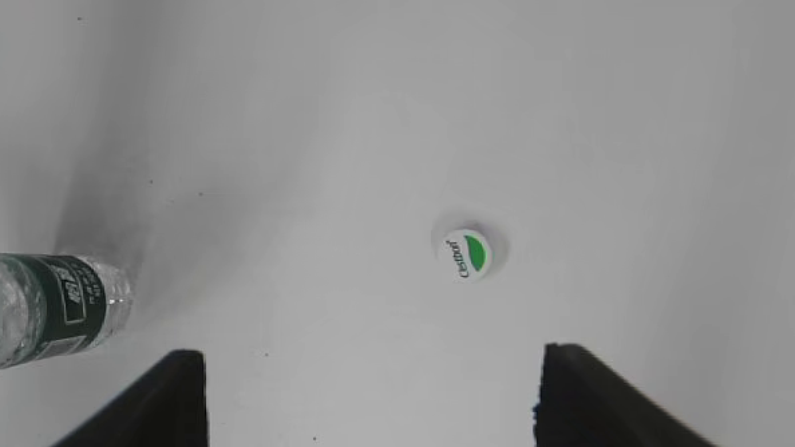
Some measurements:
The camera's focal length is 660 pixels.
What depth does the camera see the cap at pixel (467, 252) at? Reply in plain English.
Around 37.9 centimeters.
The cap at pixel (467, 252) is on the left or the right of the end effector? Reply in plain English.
It's right for the cap at pixel (467, 252).
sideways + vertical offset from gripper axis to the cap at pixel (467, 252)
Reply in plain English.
It's 5.8 centimeters right and 8.0 centimeters down in the gripper's frame.
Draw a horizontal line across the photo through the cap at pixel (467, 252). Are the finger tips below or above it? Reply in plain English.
In the photo, the finger tips are below the cap at pixel (467, 252).
